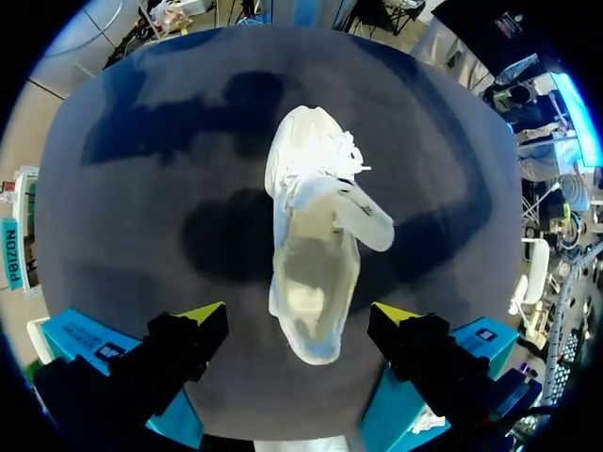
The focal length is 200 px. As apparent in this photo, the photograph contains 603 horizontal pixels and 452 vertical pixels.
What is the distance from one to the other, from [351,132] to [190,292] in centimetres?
33.7

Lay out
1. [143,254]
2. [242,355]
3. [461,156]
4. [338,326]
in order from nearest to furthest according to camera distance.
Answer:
1. [338,326]
2. [143,254]
3. [242,355]
4. [461,156]

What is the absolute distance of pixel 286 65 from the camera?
24.6 centimetres

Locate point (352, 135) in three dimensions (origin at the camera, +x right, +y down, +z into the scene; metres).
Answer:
(0.079, -0.143, 0.266)

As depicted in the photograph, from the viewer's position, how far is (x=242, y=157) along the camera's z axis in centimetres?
25.0

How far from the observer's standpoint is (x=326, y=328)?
18.7 centimetres

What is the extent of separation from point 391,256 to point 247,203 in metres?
0.225

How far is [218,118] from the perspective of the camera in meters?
0.241

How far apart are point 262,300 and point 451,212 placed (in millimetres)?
366

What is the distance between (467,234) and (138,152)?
634 mm

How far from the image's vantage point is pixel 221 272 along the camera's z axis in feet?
0.840

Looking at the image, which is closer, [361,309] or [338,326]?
[338,326]

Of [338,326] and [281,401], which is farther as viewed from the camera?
[281,401]

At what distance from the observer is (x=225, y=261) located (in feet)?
0.840

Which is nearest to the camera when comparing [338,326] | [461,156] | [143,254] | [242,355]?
[338,326]

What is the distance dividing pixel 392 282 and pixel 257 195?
0.794 ft

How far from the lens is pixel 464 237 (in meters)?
0.303

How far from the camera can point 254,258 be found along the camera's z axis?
26.0cm

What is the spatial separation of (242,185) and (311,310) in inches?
6.96

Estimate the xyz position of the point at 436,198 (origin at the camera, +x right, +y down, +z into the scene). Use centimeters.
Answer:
(24.2, -5.8, 28.9)

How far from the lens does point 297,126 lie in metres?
0.198

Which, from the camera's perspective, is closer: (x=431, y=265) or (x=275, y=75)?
(x=275, y=75)

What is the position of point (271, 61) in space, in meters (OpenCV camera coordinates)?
(-0.047, -0.284, 0.243)
